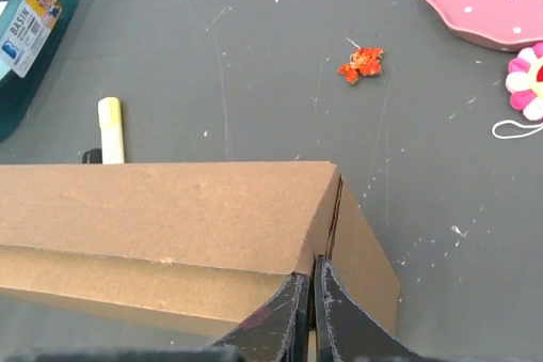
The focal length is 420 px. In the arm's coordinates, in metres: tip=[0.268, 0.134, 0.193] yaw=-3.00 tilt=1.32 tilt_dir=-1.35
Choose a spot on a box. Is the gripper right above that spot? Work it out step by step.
Box: pixel (176, 246)
Spot straight below the gripper: (313, 268)
Gap right in the image ≈ -0.052 m
Gap up in the image ≈ 0.010 m
Image right, in the arm's axes = (cos(yaw), sin(yaw)) = (cos(-3.00), sin(-3.00)) = (-0.990, -0.141)
Image up, in the arm's axes = (-sin(yaw), cos(yaw)) = (0.141, -0.990)
Move = gap right × image right + gap up × image up = -0.052 × (-0.990, -0.141) + 0.010 × (0.141, -0.990) = (0.053, -0.003) m
New position = tip + move = (0.268, 0.134) + (0.053, -0.003) = (0.321, 0.131) m
Length of the move = √(0.053² + (-0.003)²) = 0.053 m
Lined up (within 0.02 m)? 0.053 ≥ 0.02, so no
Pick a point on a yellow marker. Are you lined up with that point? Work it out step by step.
Yellow marker: pixel (109, 106)
Spot straight below the gripper: (313, 268)
Gap right in the image ≈ -0.301 m
Gap up in the image ≈ 0.264 m
Image right, in the arm's axes = (cos(yaw), sin(yaw)) = (cos(-3.00), sin(-3.00)) = (-0.990, -0.141)
Image up, in the arm's axes = (-sin(yaw), cos(yaw)) = (0.141, -0.990)
Move = gap right × image right + gap up × image up = -0.301 × (-0.990, -0.141) + 0.264 × (0.141, -0.990) = (0.335, -0.219) m
New position = tip + move = (0.268, 0.134) + (0.335, -0.219) = (0.603, -0.085) m
Length of the move = √(0.335² + (-0.219)²) = 0.400 m
Lined up (within 0.02 m)? 0.400 ≥ 0.02, so no
